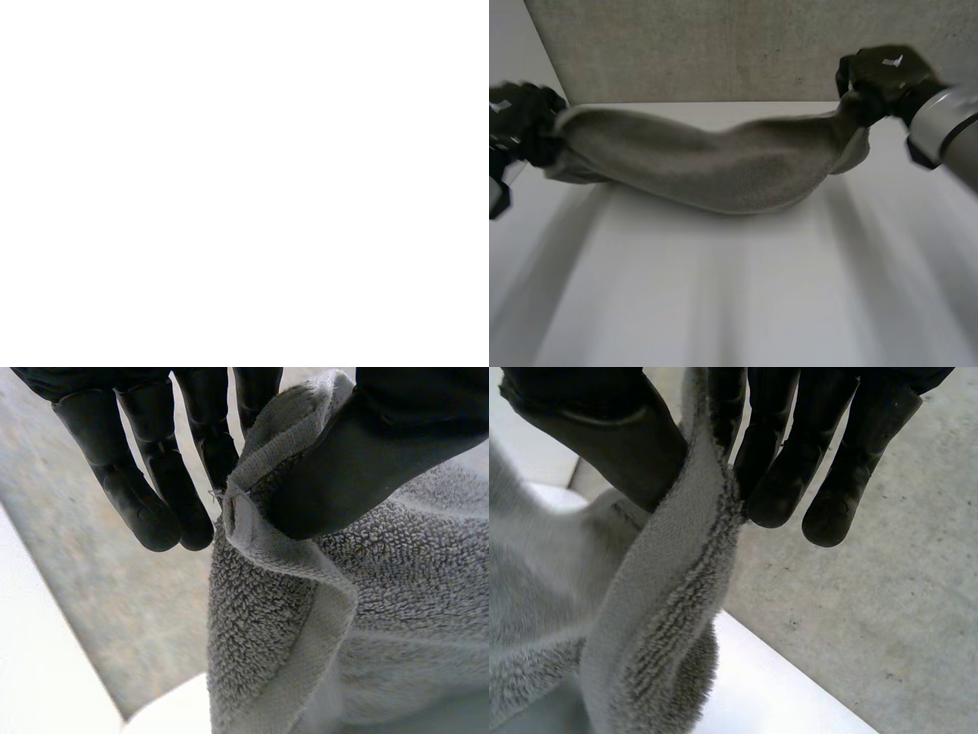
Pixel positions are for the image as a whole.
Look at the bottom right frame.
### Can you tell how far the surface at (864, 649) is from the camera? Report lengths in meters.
0.588

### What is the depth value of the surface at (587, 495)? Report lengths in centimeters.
90.4

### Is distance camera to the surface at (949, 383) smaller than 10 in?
No

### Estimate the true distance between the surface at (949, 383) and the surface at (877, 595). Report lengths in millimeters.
396

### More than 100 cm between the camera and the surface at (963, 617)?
No

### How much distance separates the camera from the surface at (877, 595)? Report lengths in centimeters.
57.7

